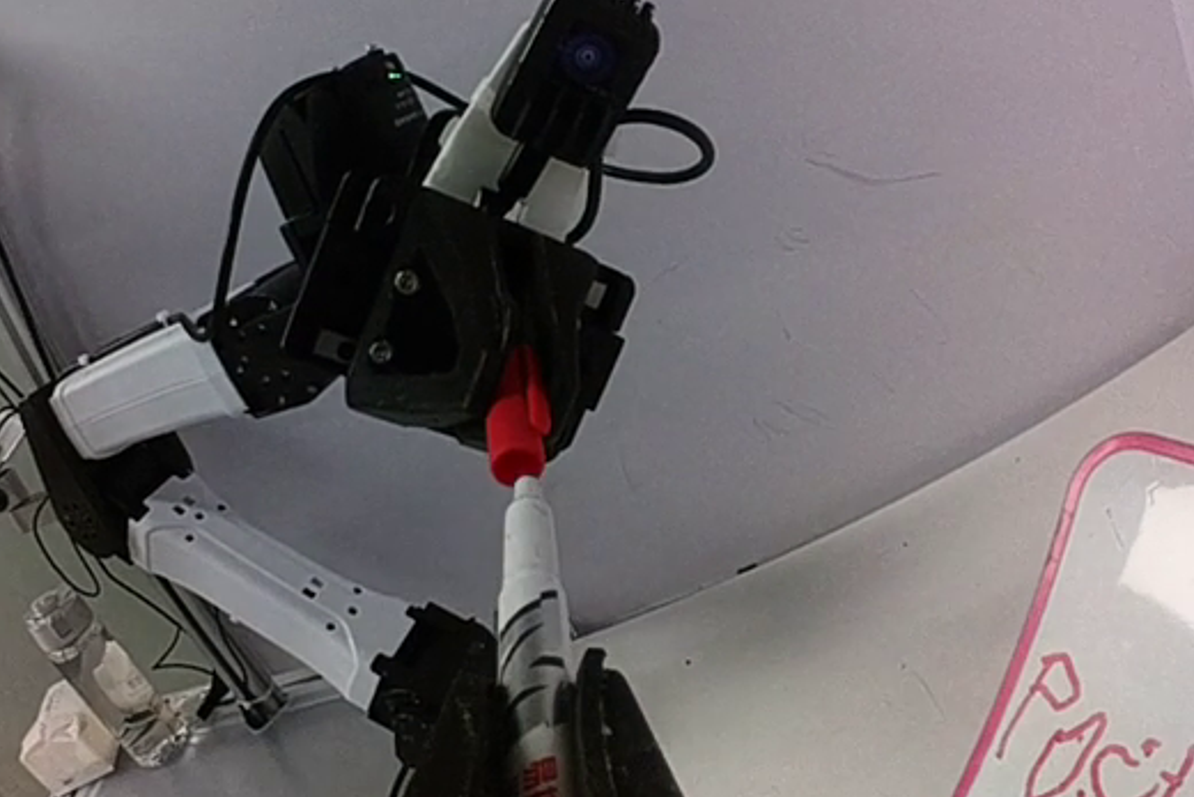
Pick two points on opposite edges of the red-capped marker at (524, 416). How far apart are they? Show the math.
Real size ≈ 1.3 cm
Opposite edges: (487, 416), (549, 416)
Size in the image = 549 − 487 = 62 px
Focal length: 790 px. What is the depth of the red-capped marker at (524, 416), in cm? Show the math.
Distance from the camera = focal length × real size / size in the image = 790 × 1.3 / 62 = 16.6 cm
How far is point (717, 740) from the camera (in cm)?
47.7
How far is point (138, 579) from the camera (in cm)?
66.9
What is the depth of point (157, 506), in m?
0.47
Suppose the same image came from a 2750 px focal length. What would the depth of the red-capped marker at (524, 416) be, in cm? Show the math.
Distance from the camera = focal length × real size / size in the image = 2750 × 1.3 / 62 = 57.7 cm
